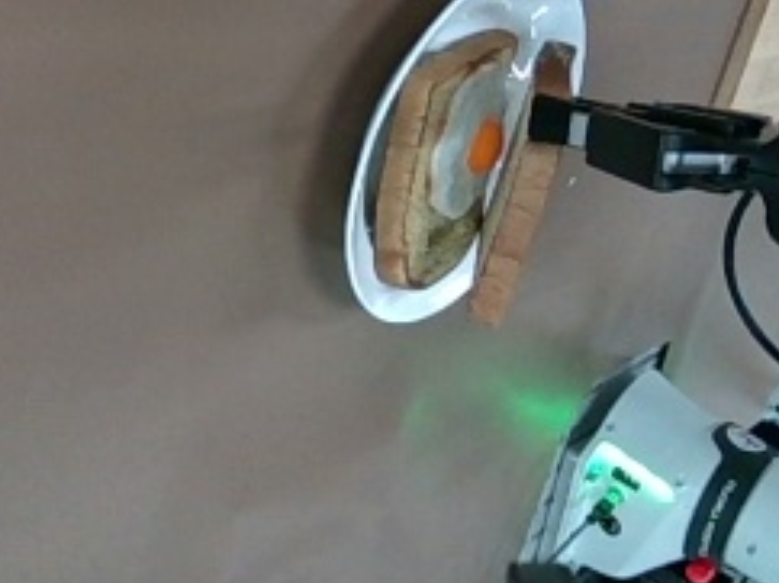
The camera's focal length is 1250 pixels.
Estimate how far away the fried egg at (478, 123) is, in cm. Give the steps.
Real size ≈ 8.7 cm
Edges: (442, 214), (501, 68)
Size in pixels = √((501 − 442)² + (214 − 68)²) = 157 px
Depth = focal length × real size / size in pixels = 1250 × 8.7 / 157 = 69.3 cm
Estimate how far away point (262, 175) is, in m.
0.626
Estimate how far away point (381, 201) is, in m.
0.669
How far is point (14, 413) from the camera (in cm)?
55.7
